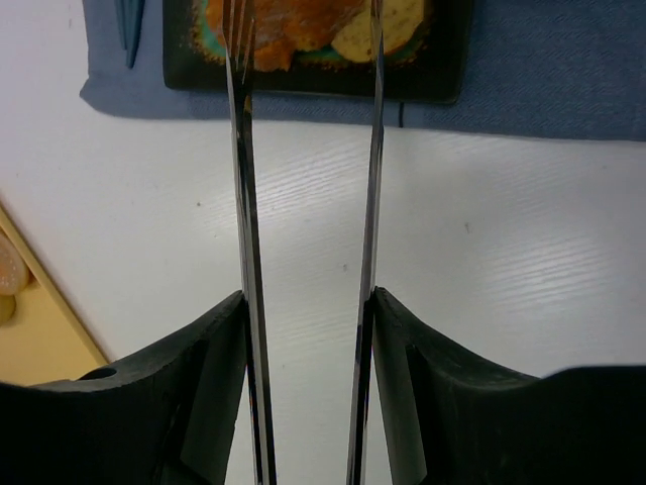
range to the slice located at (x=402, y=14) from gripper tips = 18.1 cm
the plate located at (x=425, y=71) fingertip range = 16.1 cm
